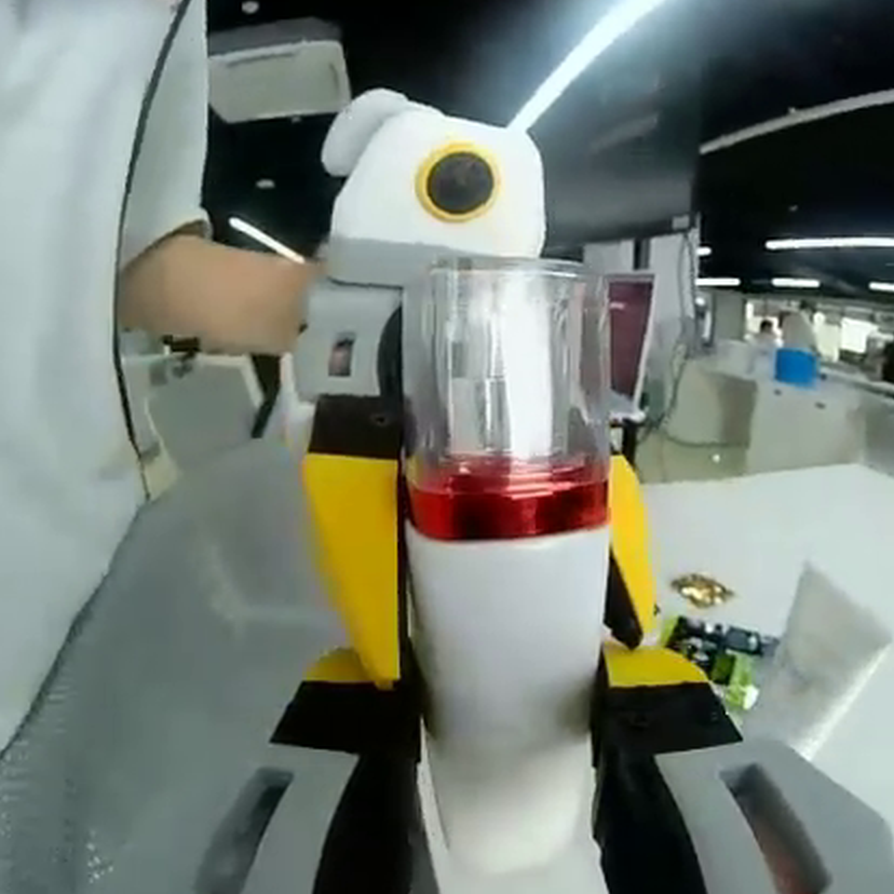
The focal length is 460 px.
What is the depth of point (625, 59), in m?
0.604
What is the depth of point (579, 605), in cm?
8.0
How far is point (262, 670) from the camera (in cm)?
30.1
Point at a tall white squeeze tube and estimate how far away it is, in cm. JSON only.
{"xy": [506, 340], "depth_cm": 6.9}
